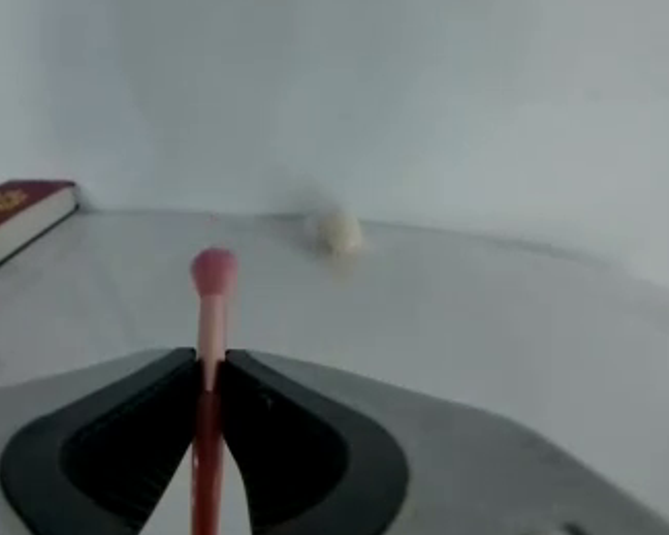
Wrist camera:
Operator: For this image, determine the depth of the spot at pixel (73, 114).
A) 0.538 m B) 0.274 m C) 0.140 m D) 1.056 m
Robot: B
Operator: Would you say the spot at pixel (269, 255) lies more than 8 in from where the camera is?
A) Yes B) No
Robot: A
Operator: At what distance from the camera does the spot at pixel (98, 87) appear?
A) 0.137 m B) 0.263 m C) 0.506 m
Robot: B
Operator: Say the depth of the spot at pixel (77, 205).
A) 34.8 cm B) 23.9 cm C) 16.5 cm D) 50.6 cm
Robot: A
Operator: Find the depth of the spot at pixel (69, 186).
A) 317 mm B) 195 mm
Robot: A
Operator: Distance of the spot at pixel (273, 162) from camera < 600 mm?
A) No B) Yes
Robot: B
